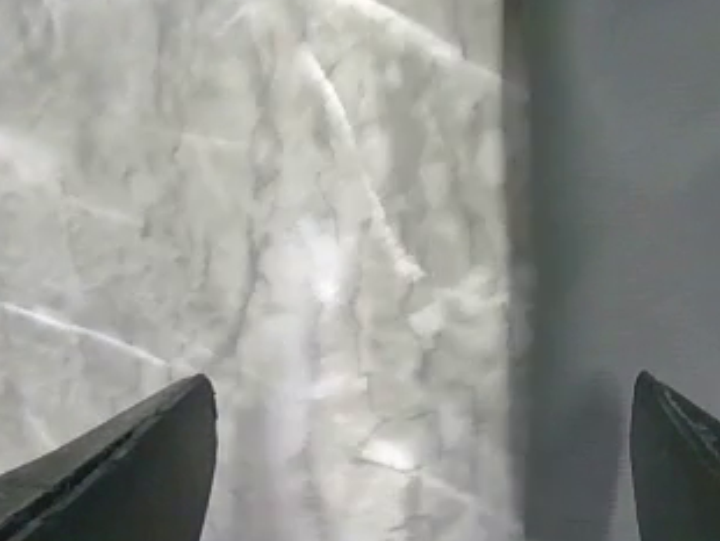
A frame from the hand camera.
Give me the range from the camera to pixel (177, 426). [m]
0.133m
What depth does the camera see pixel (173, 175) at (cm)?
16.8cm
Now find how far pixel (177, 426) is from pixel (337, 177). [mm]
57mm
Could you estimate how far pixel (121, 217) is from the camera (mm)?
170mm
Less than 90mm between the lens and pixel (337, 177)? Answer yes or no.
no
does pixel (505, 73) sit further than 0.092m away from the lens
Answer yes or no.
yes
